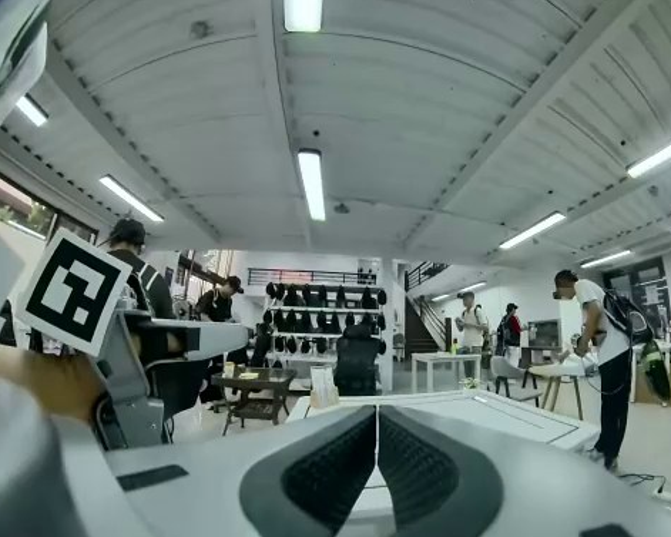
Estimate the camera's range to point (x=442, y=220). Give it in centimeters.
That's 325.0 cm.

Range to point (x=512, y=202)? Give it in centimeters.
That's 243.2 cm.

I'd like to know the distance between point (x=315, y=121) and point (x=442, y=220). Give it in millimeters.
It's about 2437 mm.

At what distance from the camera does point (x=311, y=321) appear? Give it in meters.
It's roughly 3.499 m from the lens.

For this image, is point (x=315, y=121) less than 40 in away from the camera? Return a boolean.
False

